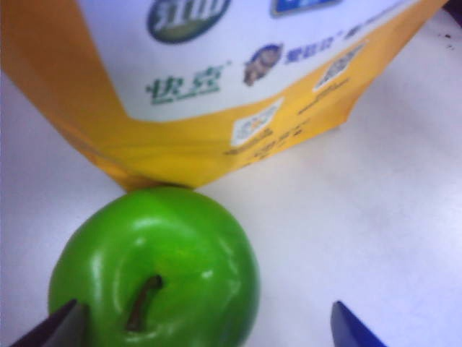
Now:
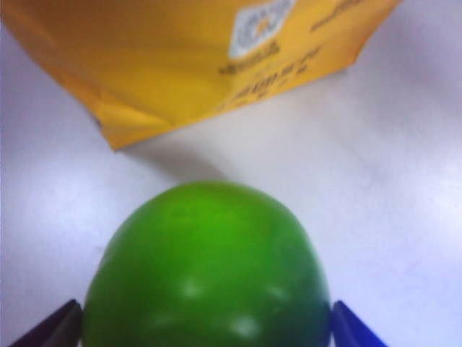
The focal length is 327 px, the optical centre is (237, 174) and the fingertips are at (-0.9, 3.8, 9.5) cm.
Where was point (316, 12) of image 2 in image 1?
[300, 104]
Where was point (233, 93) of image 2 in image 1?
[237, 164]
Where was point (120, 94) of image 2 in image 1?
[141, 169]
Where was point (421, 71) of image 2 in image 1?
[411, 121]
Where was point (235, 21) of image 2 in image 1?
[234, 127]
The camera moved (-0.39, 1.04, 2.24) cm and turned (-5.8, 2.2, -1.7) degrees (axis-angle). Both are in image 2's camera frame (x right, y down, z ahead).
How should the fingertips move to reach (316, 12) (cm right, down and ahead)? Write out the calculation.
In image 1: (300, 104)
Lens distortion: small
Corrected for the turn = (300, 104) rotated by (5.8, -2.2, 1.7) degrees = (291, 71)
Shift in y = 71 − 12 = 59 px
Pixels from centre = 71 − 174 = -103 px
Depth = (focal length × move down − pixels from centre × move ahead) / shift = (327 × 1.04 − (-103) × 2.24) / 59 = (340.08 − (-230.72)) / 59 = 570.8 / 59 = 9.7 cm
Right of the camera = (x − centre x) × depth / focal length = (316 − 237) × 9.7 / 327 = 2.3 cm
Down from the camera = (y − centre y) × depth / focal length = (12 − 174) × 9.7 / 327 = -4.8 cm
Offset = (right, down, depth) − fingertips = (2.3, -4.8, 9.7) − (-0.9, 3.8, 9.5) = (3.2, -8.6, 0.2) cm
Would closing now pinch that exact spot? no
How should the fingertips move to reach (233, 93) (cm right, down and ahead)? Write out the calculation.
In image 1: (237, 164)
Lens distortion: small
Corrected for the turn = (237, 164) rotated by (5.8, -2.2, 1.7) degrees = (225, 130)
Shift in y = 130 − 93 = 37 px
Pixels from centre = 130 − 174 = -44 px
Depth = (focal length × move down − pixels from centre × move ahead) / shift = (327 × 1.04 − (-44) × 2.24) / 37 = (340.08 − (-98.56)) / 37 = 438.64 / 37 = 11.9 cm
Right of the camera = (x − centre x) × depth / focal length = (233 − 237) × 11.9 / 327 = -0.1 cm
Down from the camera = (y − centre y) × depth / focal length = (93 − 174) × 11.9 / 327 = -2.9 cm
Offset = (right, down, depth) − fingertips = (-0.1, -2.9, 11.9) − (-0.9, 3.8, 9.5) = (0.8, -6.7, 2.4) cm
Would closing now pinch that exact spot? no
